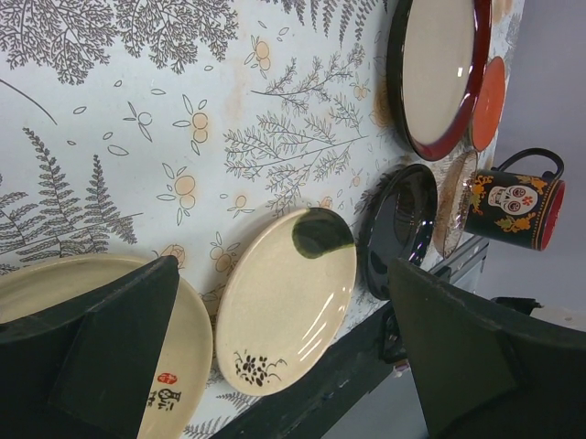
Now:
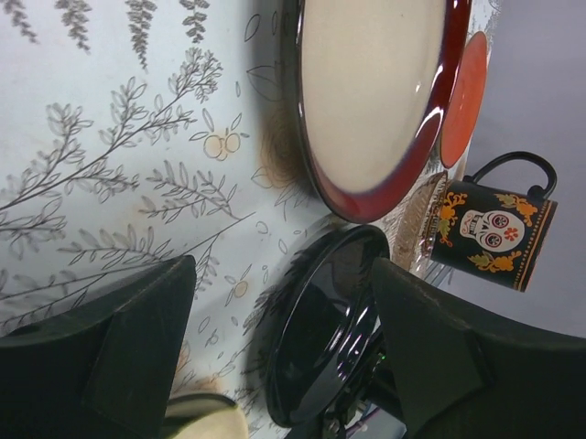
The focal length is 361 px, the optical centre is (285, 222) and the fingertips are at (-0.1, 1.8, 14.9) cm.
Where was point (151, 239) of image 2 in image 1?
[330, 129]
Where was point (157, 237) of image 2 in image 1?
[331, 129]
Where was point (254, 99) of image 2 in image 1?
[374, 72]
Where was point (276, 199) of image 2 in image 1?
[377, 133]
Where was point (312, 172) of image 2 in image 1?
[404, 118]
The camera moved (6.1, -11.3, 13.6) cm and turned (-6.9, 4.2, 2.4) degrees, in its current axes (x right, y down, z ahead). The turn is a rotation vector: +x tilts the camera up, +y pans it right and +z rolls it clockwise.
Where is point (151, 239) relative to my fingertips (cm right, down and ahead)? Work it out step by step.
Match in image 1: (330, 129)
Lens distortion: small
Without the rotation = (330, 129) rotated by (6.9, -4.2, -2.4) degrees = (300, 80)
Shift in y = 80 - 239 = -159 px
Pixels from centre = 80 - 222 = -142 px
Depth = (focal length * move down - pixels from centre * move ahead) / shift = (361 * (-11.3) - (-142) * 13.6) / (-159) = (-4079.3 - (-1931.2)) / (-159) = -2148.1 / (-159) = 13.5 cm
Right of the camera = (x - centre x) * depth / focal length = (151 - 285) * 13.5 / 361 = -5.0 cm
Down from the camera = (y - centre y) * depth / focal length = (239 - 222) * 13.5 / 361 = 0.6 cm
Offset = (right, down, depth) - fingertips = (-5.0, 0.6, 13.5) - (-0.1, 1.8, 14.9) = (-4.9, -1.2, -1.4) cm
Would the fingertips close on that exact spot? no
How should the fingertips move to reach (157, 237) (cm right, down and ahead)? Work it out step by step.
Match in image 1: (331, 129)
Lens distortion: small
Without the rotation = (331, 129) rotated by (6.9, -4.2, -2.4) degrees = (301, 80)
Shift in y = 80 - 237 = -157 px
Pixels from centre = 80 - 222 = -142 px
Depth = (focal length * move down - pixels from centre * move ahead) / shift = (361 * (-11.3) - (-142) * 13.6) / (-157) = (-4079.3 - (-1931.2)) / (-157) = -2148.1 / (-157) = 13.7 cm
Right of the camera = (x - centre x) * depth / focal length = (157 - 285) * 13.7 / 361 = -4.9 cm
Down from the camera = (y - centre y) * depth / focal length = (237 - 222) * 13.7 / 361 = 0.6 cm
Offset = (right, down, depth) - fingertips = (-4.9, 0.6, 13.7) - (-0.1, 1.8, 14.9) = (-4.8, -1.2, -1.2) cm
Would the fingertips close on that exact spot? maybe
